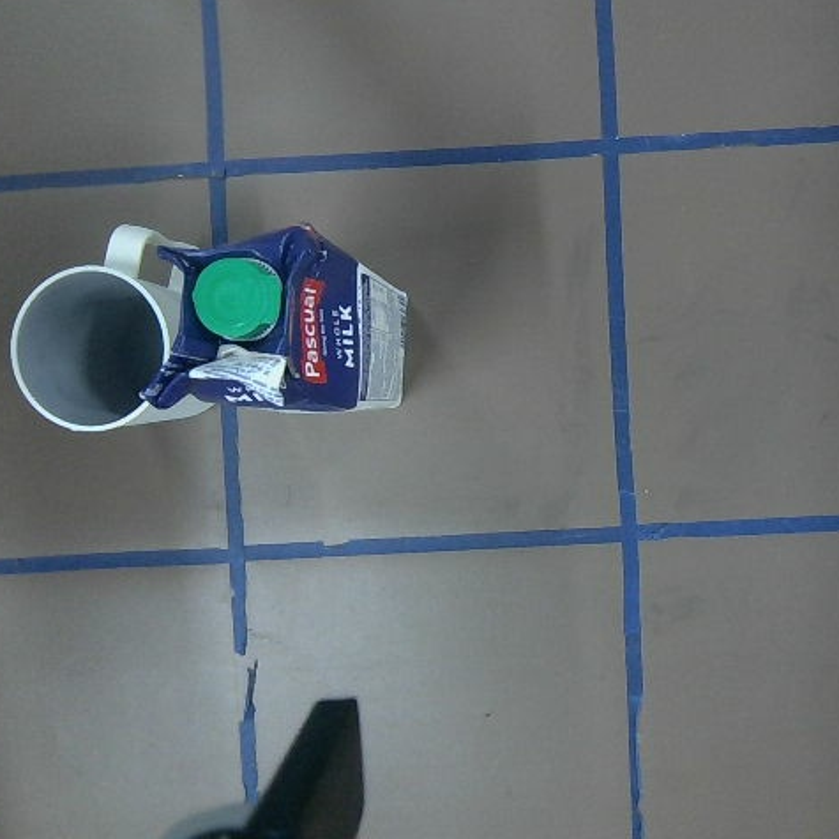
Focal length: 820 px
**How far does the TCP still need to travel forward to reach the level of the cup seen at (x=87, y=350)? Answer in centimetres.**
31.5 centimetres

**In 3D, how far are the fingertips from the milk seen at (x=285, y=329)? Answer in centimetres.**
21.2 centimetres

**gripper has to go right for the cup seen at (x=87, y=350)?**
no

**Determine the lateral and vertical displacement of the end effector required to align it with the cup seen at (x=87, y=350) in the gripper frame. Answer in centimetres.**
27.3 centimetres to the left; 6.0 centimetres up

